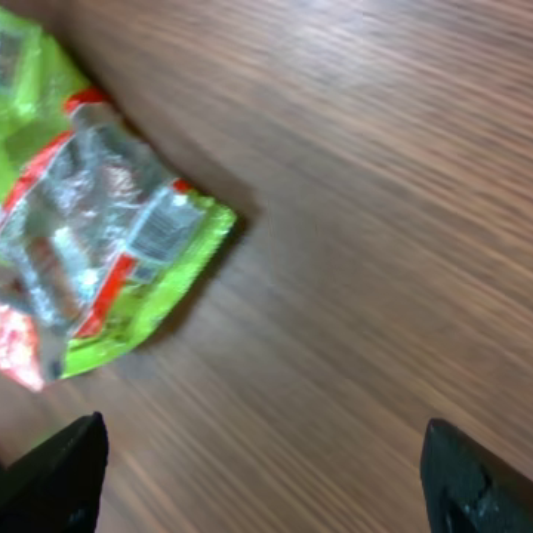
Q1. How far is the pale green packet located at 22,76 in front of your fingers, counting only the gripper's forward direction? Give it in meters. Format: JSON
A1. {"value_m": 0.194}

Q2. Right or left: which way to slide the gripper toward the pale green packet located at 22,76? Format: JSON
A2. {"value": "left"}

